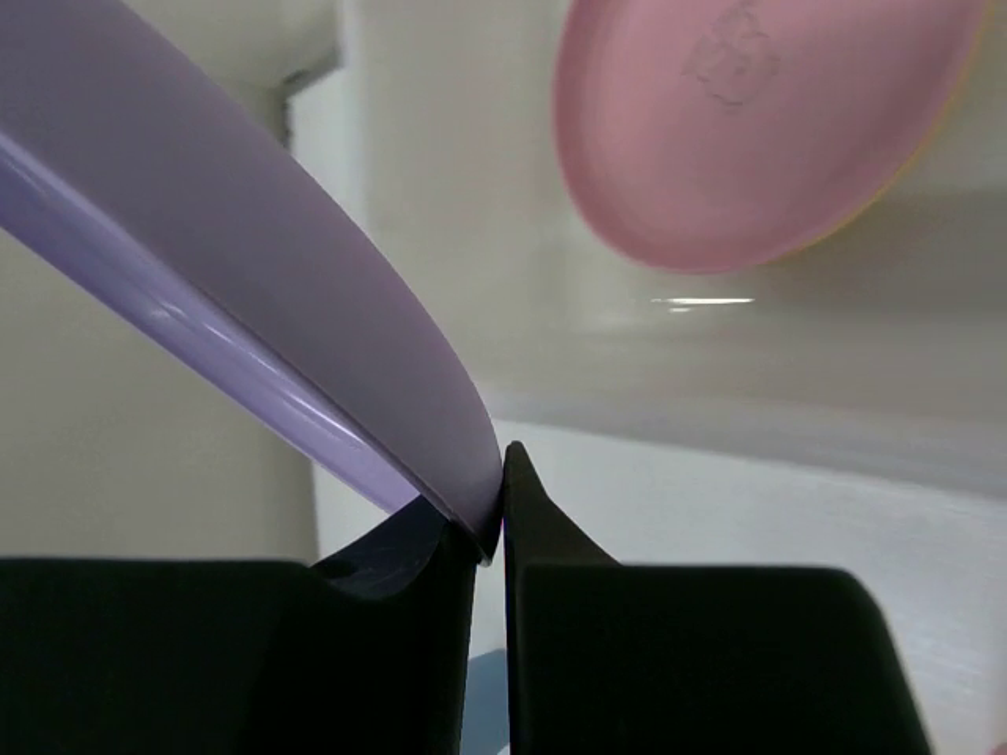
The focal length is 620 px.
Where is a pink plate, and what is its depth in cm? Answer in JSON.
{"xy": [729, 129], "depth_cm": 29.8}
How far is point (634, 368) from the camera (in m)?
0.37
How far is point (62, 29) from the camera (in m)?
0.06
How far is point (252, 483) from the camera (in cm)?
72.9
